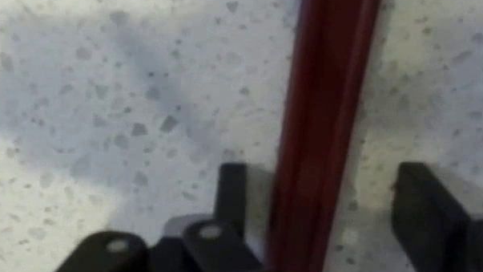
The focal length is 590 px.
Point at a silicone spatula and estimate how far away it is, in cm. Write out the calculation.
Position in the image: (334, 71)
Edge pixels: (292, 64), (363, 77)
Size in the image = sqrt((363 - 292)**2 + (77 - 64)**2) = 72 px
Physical size ~ 1.9 cm
Distance = focal length * physical size / size in the image = 590 * 1.9 / 72 = 15.6 cm
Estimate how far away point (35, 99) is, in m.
0.157
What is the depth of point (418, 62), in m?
0.156
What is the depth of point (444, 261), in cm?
13.6
